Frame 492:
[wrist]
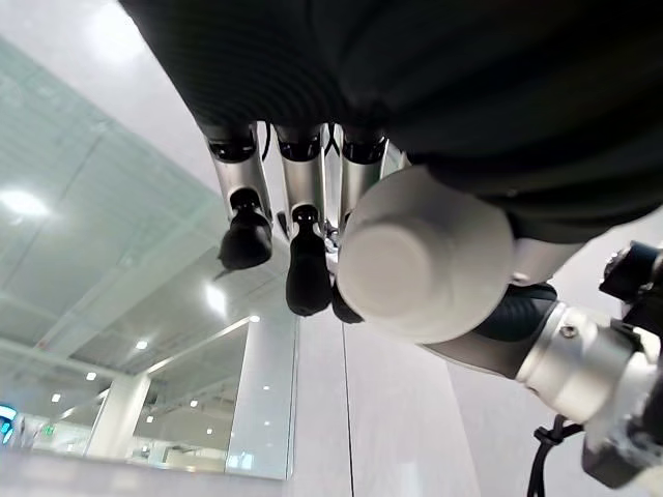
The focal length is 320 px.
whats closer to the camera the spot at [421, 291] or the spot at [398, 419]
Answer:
The spot at [421, 291].
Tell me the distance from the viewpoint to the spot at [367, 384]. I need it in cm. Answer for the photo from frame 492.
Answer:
107.4 centimeters.
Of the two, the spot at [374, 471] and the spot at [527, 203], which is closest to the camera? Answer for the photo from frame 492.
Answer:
The spot at [527, 203].
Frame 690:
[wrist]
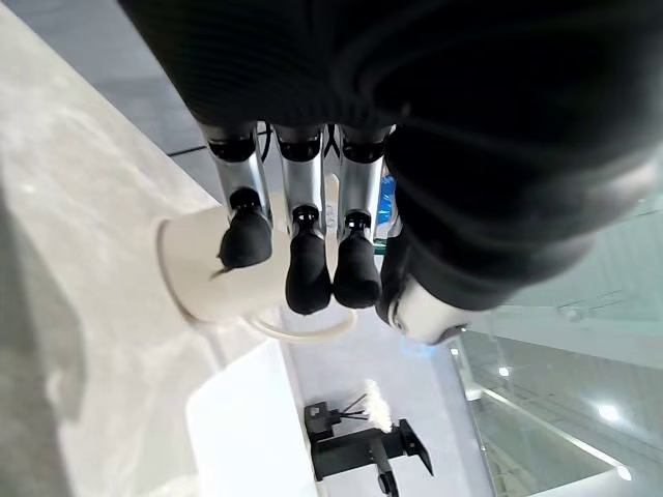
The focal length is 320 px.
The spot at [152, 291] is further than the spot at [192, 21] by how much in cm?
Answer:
16.9 centimeters.
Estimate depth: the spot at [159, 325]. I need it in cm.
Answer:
21.4 centimeters.
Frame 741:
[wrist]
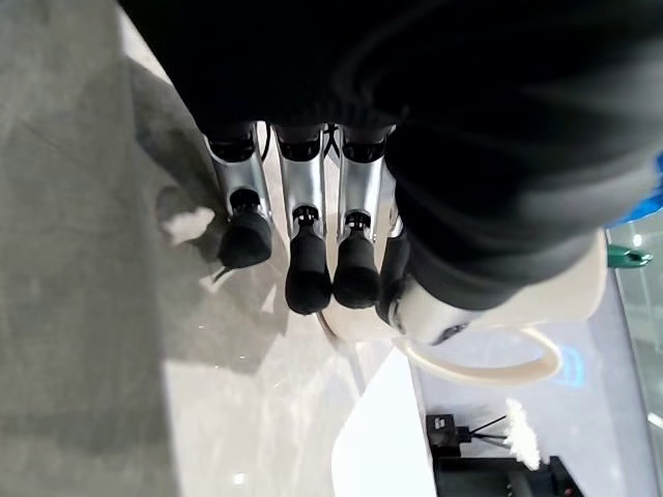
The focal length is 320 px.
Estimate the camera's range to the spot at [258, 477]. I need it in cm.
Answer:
13.0 centimeters.
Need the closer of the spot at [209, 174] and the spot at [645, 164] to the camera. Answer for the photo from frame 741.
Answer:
The spot at [645, 164].
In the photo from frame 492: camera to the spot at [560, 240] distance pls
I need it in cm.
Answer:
8.9 centimeters.
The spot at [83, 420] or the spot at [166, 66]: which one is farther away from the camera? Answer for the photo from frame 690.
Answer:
The spot at [83, 420].
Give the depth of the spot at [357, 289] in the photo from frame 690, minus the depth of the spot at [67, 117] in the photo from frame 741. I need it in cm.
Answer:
3.8 centimeters.
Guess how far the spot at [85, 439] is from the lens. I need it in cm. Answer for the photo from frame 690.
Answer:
13.5 centimeters.
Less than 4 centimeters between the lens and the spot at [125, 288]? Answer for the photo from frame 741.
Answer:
Nope.
